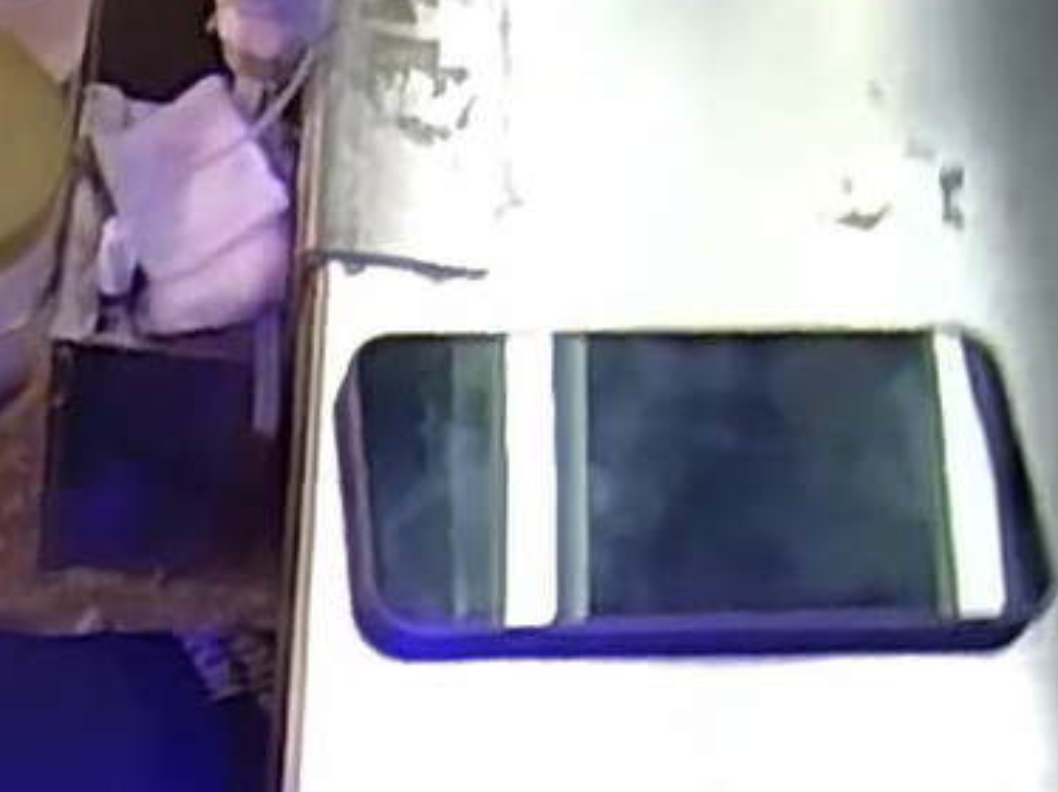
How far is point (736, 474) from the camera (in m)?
0.463
